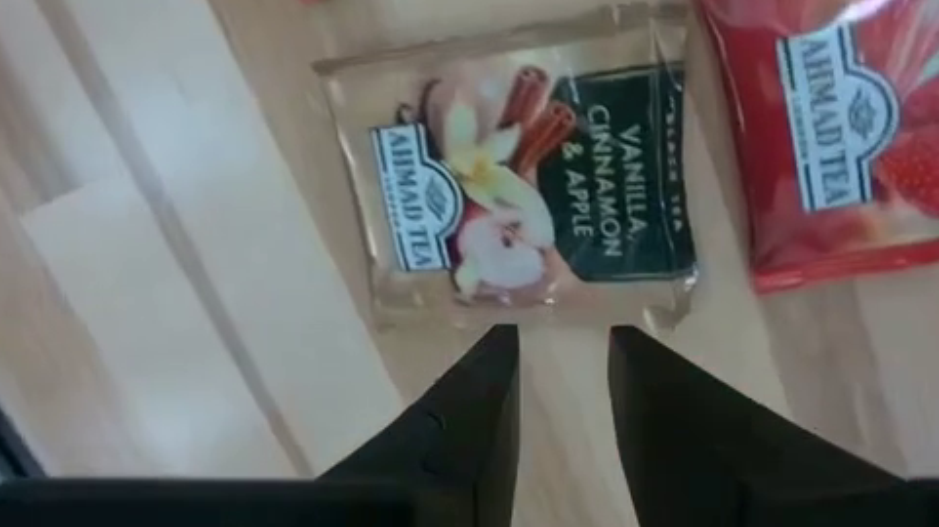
Projected onto the approach axis, the distance from the fingertips to the pale vanilla sachet at <531, 176> comes to 3.1 cm.
Along its own axes, the gripper should go toward the pale vanilla sachet at <531, 176> by 0.5 cm left and 2.1 cm up.
